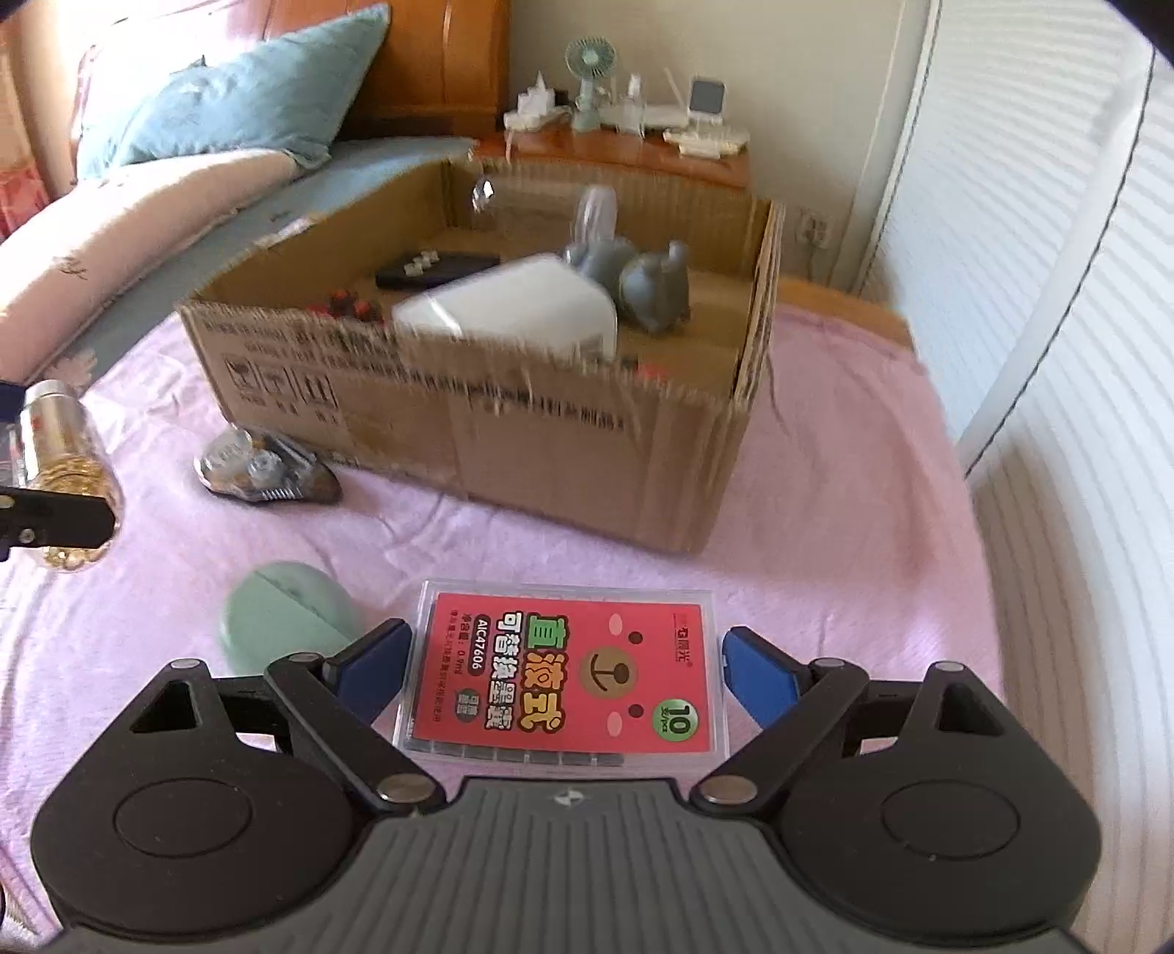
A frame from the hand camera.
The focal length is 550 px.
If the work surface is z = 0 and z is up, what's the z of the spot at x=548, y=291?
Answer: It's 2.3 inches up.
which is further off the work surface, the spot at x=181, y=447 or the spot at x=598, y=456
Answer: The spot at x=598, y=456 is higher.
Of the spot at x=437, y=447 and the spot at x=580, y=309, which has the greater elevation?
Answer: It's the spot at x=580, y=309.
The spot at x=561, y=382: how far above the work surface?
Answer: Its height is 2.9 inches.
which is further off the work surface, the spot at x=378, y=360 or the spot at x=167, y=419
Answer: It's the spot at x=378, y=360.
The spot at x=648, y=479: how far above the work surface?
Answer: Its height is 1.7 inches.
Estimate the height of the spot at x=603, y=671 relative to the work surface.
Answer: It's 2.0 inches up.
